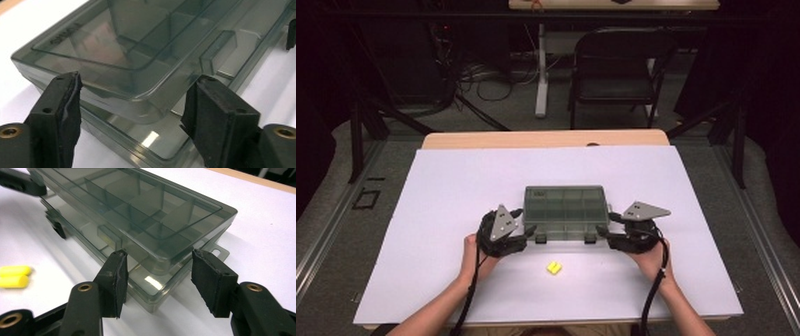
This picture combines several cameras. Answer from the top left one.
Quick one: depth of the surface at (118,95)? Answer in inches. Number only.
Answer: 3.7
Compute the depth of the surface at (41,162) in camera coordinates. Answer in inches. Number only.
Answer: 2.8
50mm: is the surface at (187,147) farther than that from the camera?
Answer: Yes
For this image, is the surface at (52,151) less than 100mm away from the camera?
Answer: Yes
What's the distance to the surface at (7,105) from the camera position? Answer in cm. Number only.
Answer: 19.4
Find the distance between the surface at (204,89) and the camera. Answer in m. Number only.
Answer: 0.091
